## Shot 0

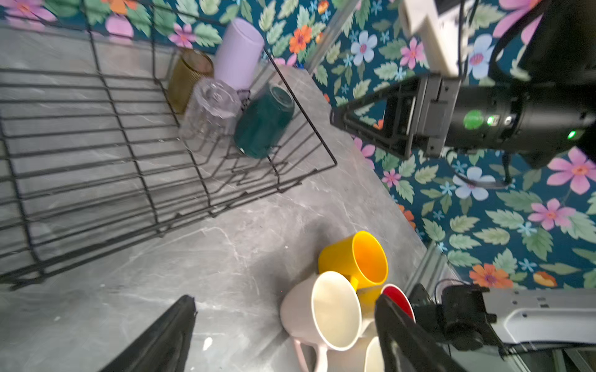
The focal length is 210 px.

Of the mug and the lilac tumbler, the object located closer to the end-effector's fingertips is the mug.
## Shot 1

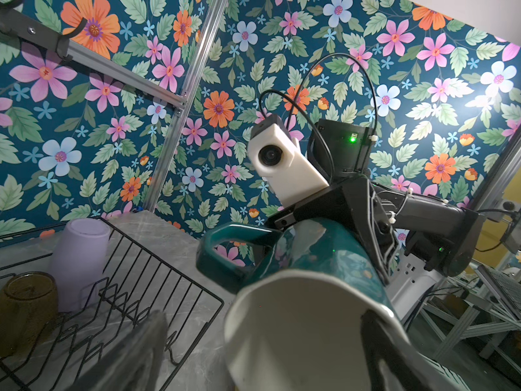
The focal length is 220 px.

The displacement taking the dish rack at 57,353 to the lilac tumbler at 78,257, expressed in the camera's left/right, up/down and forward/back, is 0.8 inches right, 5.3 inches up and 0.7 inches forward.
